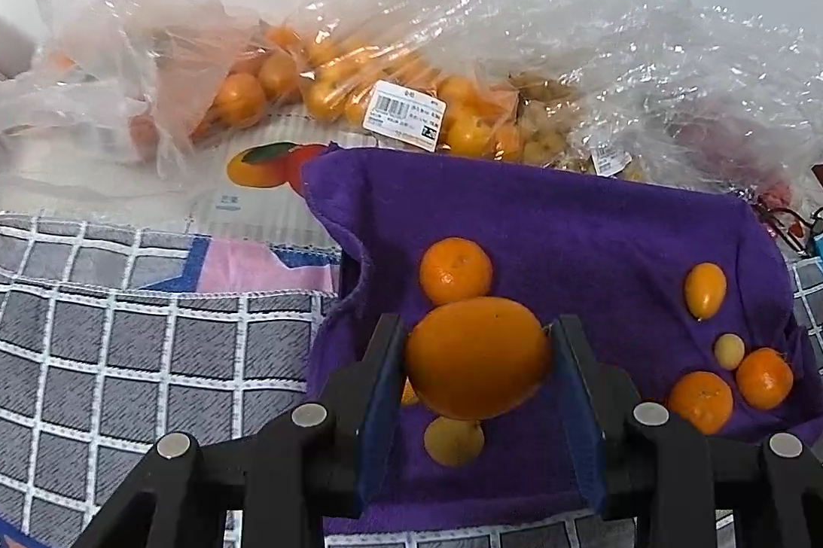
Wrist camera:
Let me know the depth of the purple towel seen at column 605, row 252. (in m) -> Maybe 0.321 metres.
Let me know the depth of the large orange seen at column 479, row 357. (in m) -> Maybe 0.099 metres.
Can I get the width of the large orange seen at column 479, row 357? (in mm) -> It's about 34 millimetres across.
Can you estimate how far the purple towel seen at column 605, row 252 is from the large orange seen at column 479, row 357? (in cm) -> That's roughly 23.9 centimetres.
